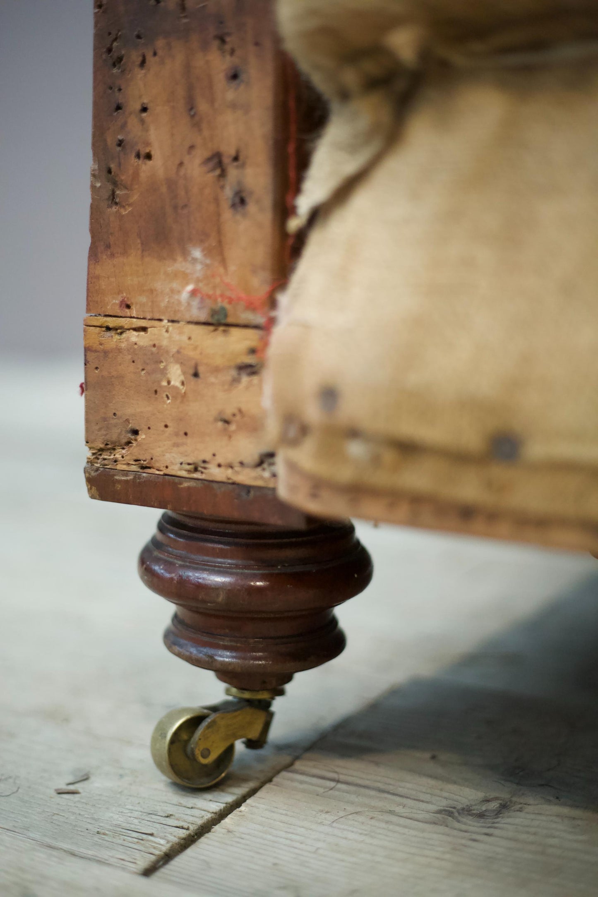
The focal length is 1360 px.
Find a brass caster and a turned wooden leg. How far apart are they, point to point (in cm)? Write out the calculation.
Brass caster: pixel (209, 737), depth ~ 43.1 cm
Turned wooden leg: pixel (246, 623), depth ~ 42.4 cm
Difference in the image plane ~ 3.9 cm
Depth difference = 43.1 - 42.4 = 0.7 cm
Distance = sqrt(difference in the image plane**2 + depth difference**2) = sqrt(3.9**2 + 0.7**2) = 4.0 cm
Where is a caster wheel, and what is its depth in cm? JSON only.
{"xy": [180, 751], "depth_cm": 43.5}
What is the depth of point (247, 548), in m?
0.42
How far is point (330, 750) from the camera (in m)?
0.47
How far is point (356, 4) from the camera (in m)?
0.30
